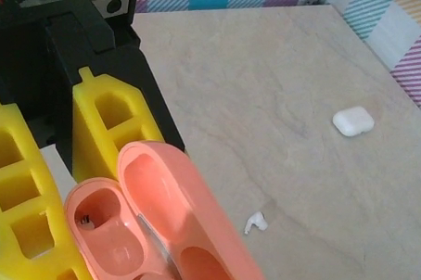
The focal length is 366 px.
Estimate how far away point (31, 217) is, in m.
0.095
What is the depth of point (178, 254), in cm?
9.8
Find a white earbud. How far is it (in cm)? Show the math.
Position in the image: (254, 222)
Endpoints: (244, 229), (265, 218)
Size in the image = sqrt((265 - 244)^2 + (229 - 218)^2) = 24 px
Actual size: about 2.8 cm
Depth = focal length * actual size / size in the image = 366 * 2.8 / 24 = 42.7 cm
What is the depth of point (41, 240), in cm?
10.2
